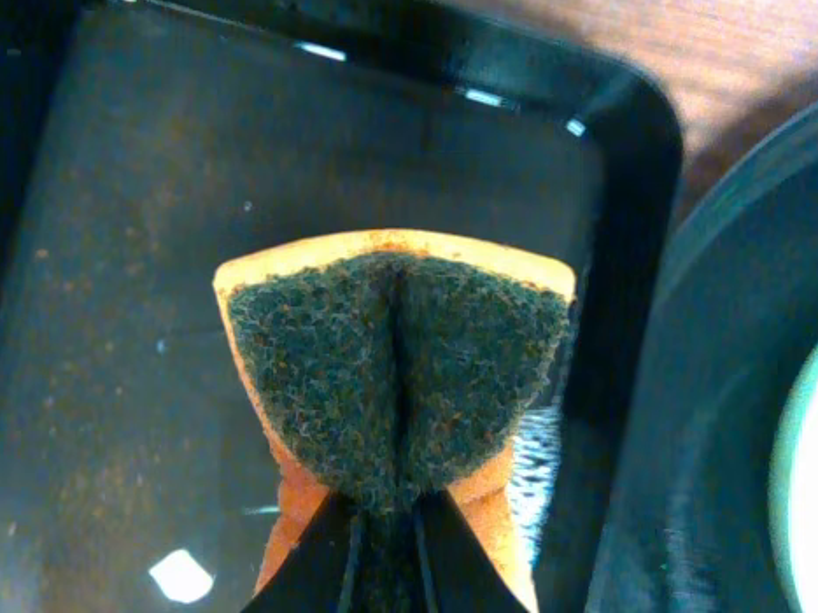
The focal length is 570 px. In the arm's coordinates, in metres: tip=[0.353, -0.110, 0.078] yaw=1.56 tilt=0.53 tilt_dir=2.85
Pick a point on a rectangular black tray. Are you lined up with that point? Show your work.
Rectangular black tray: pixel (193, 123)
Going straight down, the gripper lands at: (385, 499)
Offset right in the picture: about -0.048 m
Offset up in the picture: about 0.092 m
Picture right, in the arm's axes = (cos(yaw), sin(yaw)) = (cos(1.56), sin(1.56)) = (0.011, 1.000)
Picture up, in the arm's axes = (-sin(yaw), cos(yaw)) = (-1.000, 0.011)
Move = offset right * picture right + offset up * picture up = -0.048 * (0.011, 1.000) + 0.092 * (-1.000, 0.011) = (-0.093, -0.047) m
New position = tip + move = (0.353, -0.110) + (-0.093, -0.047) = (0.260, -0.157) m
Length of the move = sqrt((-0.093)^2 + (-0.047)^2) = 0.104 m
Lined up (within 0.02 m)? 0.104 >= 0.02, so no
